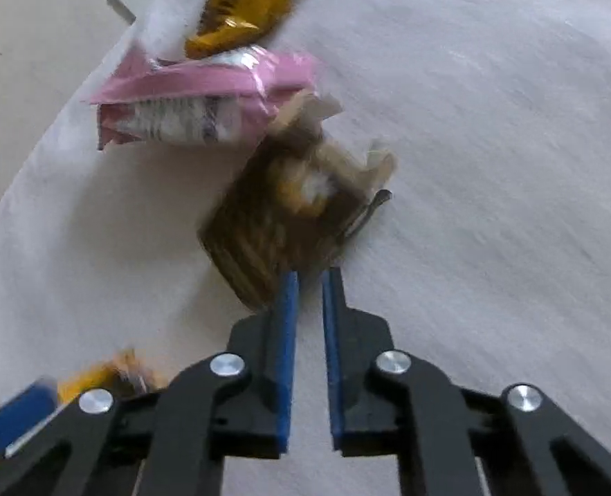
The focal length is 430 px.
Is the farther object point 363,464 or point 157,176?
point 157,176

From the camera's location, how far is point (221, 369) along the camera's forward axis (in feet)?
0.276

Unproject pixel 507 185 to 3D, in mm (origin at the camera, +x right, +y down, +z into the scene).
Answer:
(89, -25, 172)

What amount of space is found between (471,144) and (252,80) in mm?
110

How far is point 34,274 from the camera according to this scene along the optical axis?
295mm

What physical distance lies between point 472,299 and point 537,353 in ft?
0.122

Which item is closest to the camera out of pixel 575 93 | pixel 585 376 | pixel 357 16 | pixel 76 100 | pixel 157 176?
pixel 585 376

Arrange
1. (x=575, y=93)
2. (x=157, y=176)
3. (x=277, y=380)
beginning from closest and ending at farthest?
1. (x=277, y=380)
2. (x=575, y=93)
3. (x=157, y=176)

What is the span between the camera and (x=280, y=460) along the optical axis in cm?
18.4

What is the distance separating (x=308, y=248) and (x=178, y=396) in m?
0.096

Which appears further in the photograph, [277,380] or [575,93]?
[575,93]

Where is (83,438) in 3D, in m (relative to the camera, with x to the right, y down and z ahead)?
(-0.039, 0.036, 0.064)

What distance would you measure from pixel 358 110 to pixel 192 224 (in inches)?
4.43

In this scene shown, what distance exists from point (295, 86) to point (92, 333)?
0.657ft

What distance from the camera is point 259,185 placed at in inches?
6.89

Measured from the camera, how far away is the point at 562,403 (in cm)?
14.1

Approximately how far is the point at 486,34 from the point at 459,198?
0.312ft

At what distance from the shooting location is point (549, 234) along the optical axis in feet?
0.523

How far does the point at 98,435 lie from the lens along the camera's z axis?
0.214 ft

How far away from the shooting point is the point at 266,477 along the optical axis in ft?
0.603

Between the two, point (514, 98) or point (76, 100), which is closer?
point (514, 98)

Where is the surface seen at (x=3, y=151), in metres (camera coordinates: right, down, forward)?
(-0.422, -0.115, 0.473)

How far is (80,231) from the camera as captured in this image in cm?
28.1
